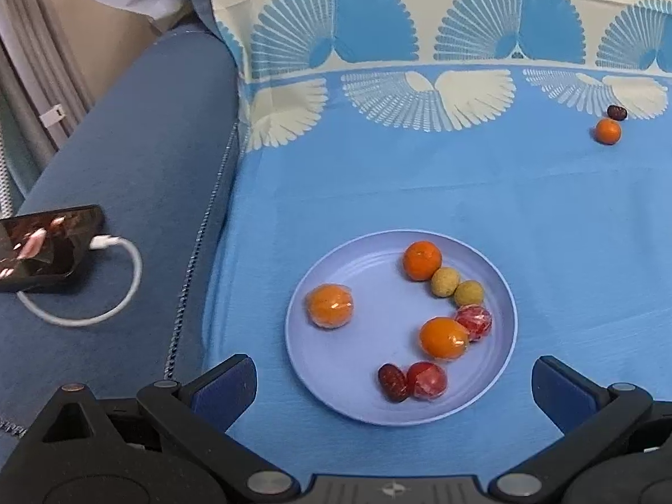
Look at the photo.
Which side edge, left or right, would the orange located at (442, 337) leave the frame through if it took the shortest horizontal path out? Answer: right
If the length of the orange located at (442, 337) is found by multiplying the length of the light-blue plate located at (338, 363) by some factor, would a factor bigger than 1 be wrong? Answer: yes
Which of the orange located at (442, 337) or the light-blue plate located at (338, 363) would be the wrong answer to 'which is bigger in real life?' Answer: the orange
